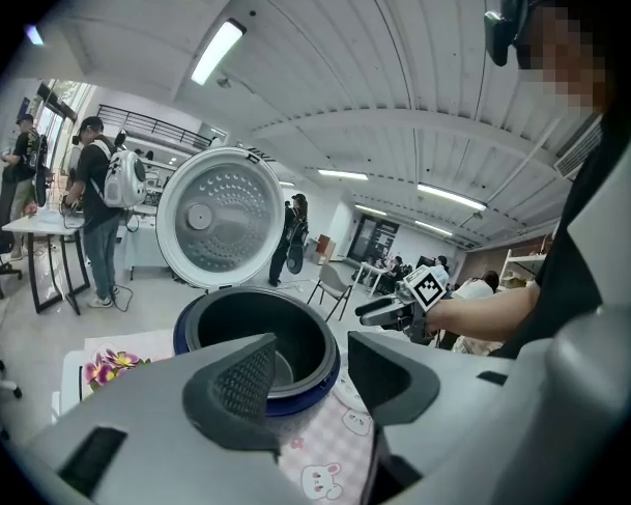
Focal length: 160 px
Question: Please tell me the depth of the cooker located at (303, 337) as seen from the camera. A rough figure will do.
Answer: ~0.3 meters

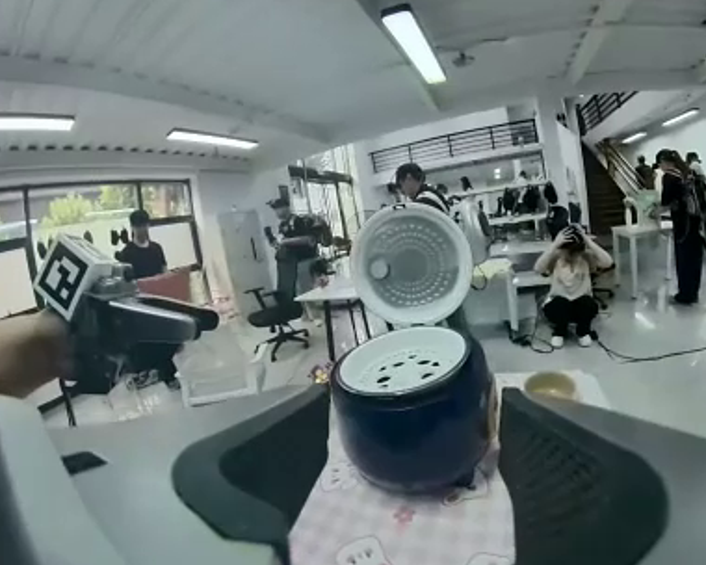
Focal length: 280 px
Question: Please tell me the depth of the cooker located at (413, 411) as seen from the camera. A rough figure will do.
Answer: ~0.4 meters

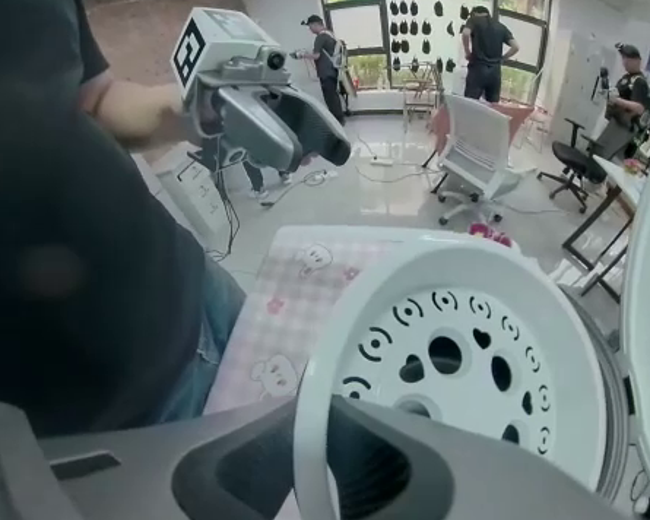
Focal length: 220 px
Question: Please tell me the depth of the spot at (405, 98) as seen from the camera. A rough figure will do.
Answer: ~3.0 meters

